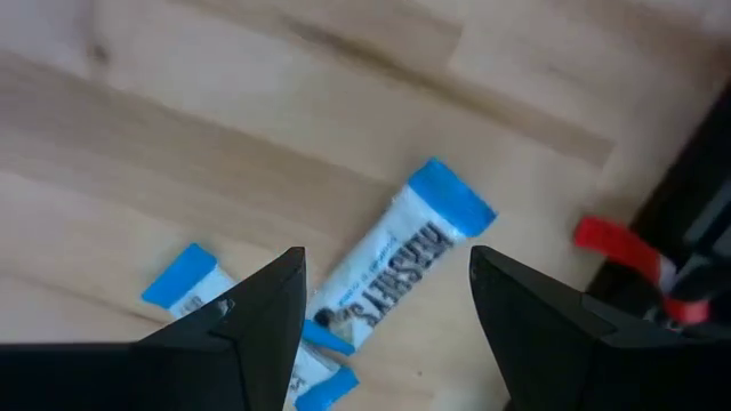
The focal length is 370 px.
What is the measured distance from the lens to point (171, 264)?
15.3 cm

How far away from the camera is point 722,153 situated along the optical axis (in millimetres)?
123

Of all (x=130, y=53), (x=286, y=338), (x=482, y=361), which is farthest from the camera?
(x=482, y=361)

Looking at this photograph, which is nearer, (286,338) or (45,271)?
(286,338)

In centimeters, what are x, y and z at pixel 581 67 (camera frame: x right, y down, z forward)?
(7.4, -4.6, 12.6)

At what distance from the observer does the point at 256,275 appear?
0.083 meters

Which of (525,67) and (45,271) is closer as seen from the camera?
(525,67)

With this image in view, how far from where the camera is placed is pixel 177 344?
0.055 meters

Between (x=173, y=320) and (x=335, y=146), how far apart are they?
10.8 centimetres

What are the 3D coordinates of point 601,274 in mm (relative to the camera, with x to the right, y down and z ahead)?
(99, 29, 153)

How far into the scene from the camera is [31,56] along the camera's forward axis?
12.4cm

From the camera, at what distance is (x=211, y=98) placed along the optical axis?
0.424ft

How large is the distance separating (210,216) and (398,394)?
122 mm

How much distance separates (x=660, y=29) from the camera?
121mm

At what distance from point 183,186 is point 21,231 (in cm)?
7.1

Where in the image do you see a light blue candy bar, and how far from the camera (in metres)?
(393, 268), 0.142 metres

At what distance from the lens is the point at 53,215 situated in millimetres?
145

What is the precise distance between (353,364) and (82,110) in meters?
0.150
